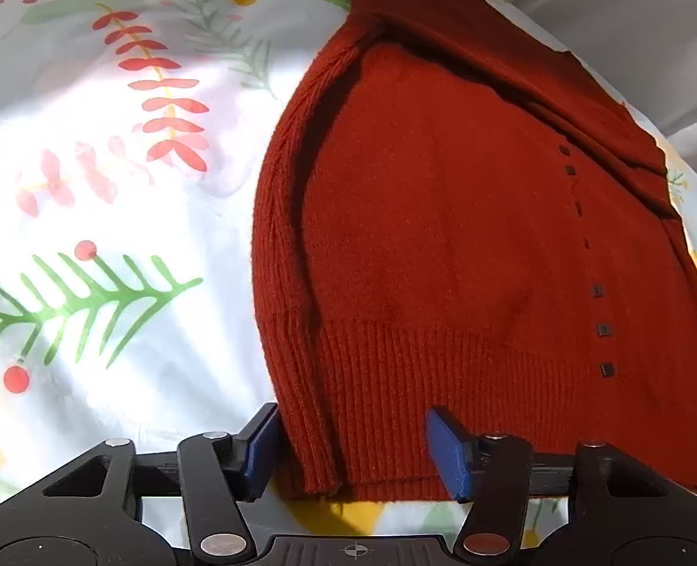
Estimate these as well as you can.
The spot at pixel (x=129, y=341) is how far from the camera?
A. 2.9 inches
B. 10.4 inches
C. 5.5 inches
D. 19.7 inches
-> C.
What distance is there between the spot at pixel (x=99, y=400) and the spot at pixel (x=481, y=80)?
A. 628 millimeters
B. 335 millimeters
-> B.
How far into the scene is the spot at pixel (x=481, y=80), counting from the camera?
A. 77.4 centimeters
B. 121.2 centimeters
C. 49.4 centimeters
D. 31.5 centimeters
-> D.
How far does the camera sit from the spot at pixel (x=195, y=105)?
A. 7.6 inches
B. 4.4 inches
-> A.
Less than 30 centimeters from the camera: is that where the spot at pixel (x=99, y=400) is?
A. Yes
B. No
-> A.
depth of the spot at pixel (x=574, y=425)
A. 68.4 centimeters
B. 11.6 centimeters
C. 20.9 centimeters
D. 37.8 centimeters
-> C.
